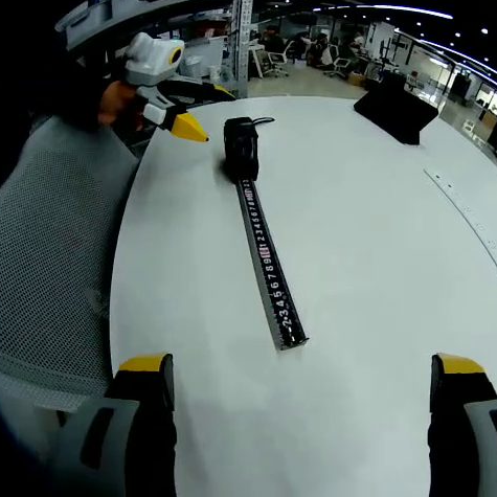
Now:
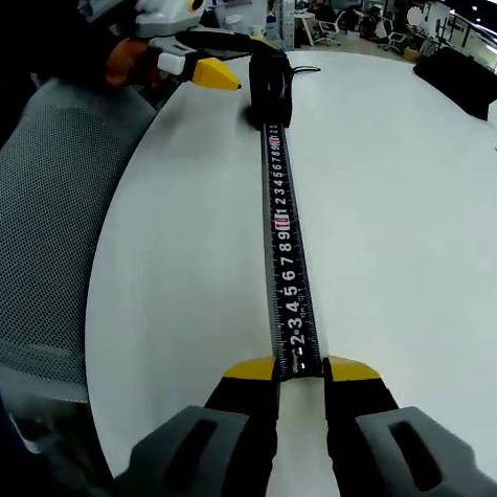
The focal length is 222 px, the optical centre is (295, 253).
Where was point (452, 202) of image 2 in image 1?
[381, 223]
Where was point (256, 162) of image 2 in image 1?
[236, 210]
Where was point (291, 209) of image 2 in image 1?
[268, 242]
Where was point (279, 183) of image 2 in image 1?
[258, 226]
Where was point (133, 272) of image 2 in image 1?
[150, 297]
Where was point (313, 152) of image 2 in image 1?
[275, 198]
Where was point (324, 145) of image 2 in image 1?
[283, 192]
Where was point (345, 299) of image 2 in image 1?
[308, 298]
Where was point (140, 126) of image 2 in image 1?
[125, 171]
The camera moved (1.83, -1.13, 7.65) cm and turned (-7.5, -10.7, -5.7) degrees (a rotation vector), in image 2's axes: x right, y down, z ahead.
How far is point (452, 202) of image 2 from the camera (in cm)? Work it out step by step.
Same point in image 1: (381, 223)
Lens distortion: too large to triangulate
Depth by eye ≈ 17.7 cm
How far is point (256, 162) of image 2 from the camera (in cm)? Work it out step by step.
Same point in image 1: (236, 210)
Lens distortion: too large to triangulate
Depth by eye ≈ 19.7 cm
